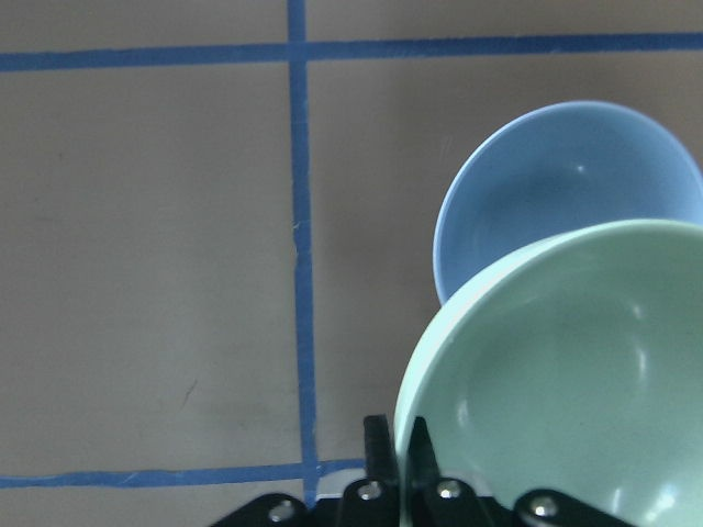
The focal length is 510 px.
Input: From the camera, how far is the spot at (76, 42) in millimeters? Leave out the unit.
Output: 277
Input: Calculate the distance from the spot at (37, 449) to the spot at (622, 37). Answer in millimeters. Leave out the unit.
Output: 414
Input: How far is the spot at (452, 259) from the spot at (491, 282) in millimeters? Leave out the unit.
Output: 116
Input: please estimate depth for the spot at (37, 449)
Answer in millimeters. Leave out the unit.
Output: 303
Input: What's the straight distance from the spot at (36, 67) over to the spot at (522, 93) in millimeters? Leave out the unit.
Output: 268
